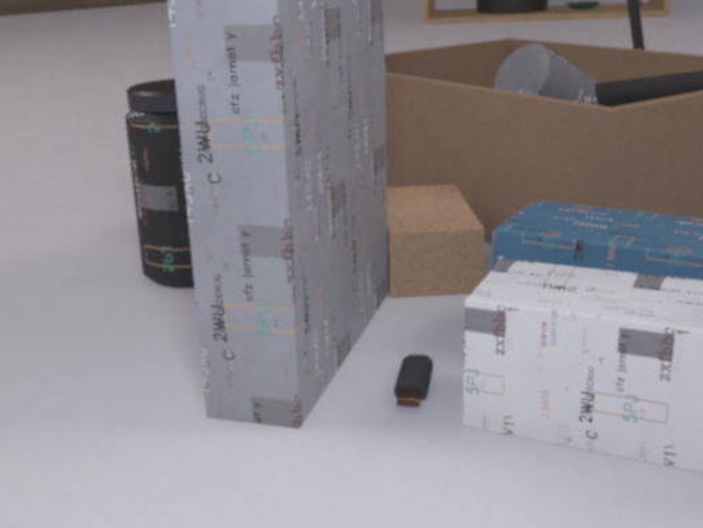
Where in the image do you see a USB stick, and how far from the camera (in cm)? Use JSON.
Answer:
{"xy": [413, 380], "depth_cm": 50.0}

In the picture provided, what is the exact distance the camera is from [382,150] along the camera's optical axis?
1.982 feet

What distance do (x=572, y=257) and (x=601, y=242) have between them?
17mm

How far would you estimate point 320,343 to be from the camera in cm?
49.7

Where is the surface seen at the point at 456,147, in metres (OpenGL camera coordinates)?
(0.085, 0.094, -0.757)

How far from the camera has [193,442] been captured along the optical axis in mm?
462

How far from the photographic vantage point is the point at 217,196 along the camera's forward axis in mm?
440

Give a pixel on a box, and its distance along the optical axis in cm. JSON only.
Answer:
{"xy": [607, 362], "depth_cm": 42.8}

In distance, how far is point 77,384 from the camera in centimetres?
52.7

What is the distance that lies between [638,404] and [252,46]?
0.238m

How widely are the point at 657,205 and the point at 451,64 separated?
391mm

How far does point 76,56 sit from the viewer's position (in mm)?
2173

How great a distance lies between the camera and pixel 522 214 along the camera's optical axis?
561 millimetres

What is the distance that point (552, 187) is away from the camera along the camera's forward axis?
67.6cm

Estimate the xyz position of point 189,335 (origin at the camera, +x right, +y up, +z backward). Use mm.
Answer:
(-104, -46, -589)
